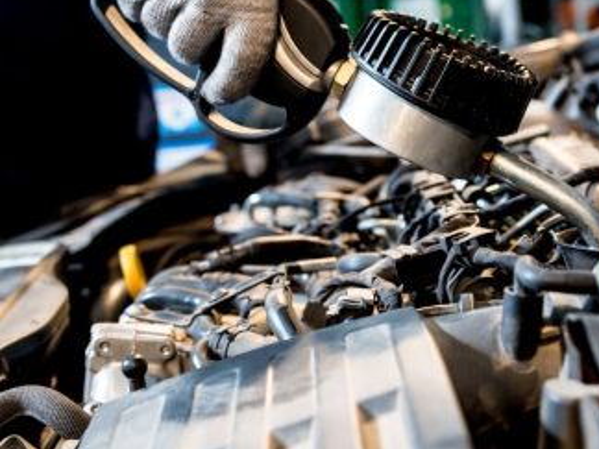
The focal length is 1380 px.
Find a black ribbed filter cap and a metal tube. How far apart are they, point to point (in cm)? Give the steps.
Black ribbed filter cap: pixel (446, 72), depth ≈ 81.7 cm
Metal tube: pixel (553, 196), depth ≈ 84.2 cm
Gap across the image ≈ 10.0 cm
Depth gap = 84.2 - 81.7 = 2.5 cm
Straight-line distance = √(gap across the image² + depth gap²) = √(10.0² + 2.5²) = 10.3 cm
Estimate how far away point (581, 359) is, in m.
0.663
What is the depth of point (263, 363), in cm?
74.9
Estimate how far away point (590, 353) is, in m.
0.663
